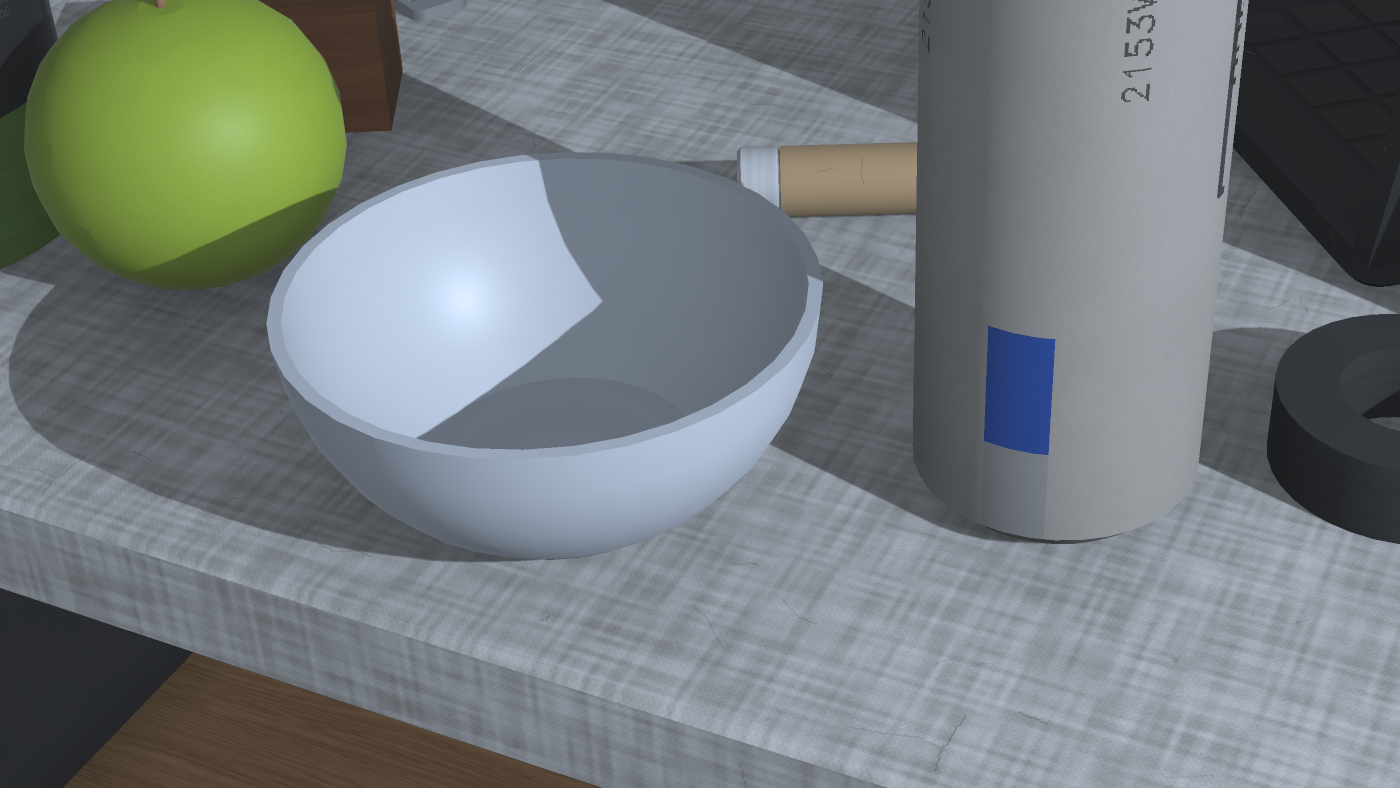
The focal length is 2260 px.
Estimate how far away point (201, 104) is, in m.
0.529
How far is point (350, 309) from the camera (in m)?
0.505
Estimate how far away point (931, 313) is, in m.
0.461
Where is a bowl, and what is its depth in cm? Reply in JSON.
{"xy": [548, 347], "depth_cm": 52.9}
